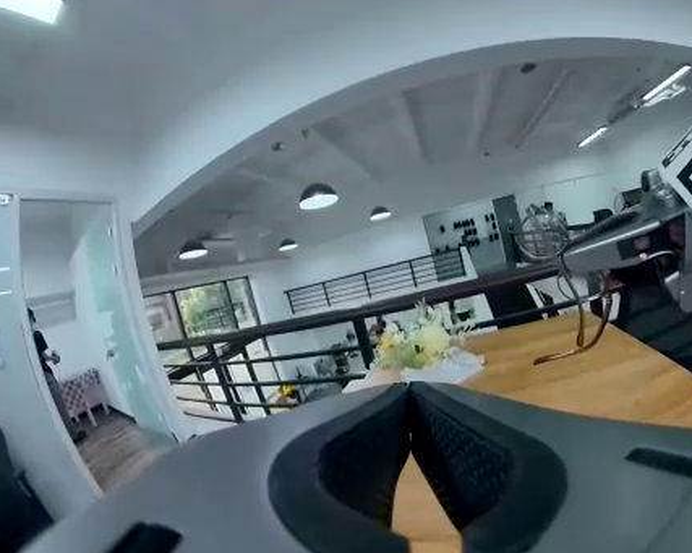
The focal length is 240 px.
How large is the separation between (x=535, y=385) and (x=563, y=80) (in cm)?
509.7

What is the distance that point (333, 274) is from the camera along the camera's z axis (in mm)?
8303

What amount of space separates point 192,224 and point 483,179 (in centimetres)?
739.2

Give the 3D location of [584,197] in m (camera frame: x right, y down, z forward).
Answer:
(6.491, -2.226, 4.560)

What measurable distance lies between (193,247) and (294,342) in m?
4.32

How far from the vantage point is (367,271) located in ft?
25.57

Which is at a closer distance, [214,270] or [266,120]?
[266,120]

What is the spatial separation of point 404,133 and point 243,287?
6319mm

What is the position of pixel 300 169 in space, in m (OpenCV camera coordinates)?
(-1.042, -2.300, 5.120)

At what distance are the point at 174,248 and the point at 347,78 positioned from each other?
5013 millimetres

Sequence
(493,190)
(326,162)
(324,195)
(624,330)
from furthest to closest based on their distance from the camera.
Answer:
1. (493,190)
2. (326,162)
3. (324,195)
4. (624,330)

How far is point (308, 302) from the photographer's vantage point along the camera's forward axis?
8.73 metres

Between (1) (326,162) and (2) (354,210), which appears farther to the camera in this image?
(2) (354,210)

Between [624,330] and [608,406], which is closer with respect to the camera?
[608,406]

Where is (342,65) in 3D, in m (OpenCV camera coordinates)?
(-0.075, -1.196, 1.142)

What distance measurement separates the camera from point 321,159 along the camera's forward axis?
16.113 feet

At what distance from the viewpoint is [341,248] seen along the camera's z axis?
26.493ft

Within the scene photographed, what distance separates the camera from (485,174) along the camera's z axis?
5.76m

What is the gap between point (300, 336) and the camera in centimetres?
751.5

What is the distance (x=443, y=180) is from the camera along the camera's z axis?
245.51 inches

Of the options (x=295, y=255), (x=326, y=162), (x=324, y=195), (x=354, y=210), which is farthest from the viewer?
(x=295, y=255)

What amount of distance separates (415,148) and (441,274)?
378.0 cm

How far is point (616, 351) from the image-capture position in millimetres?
462
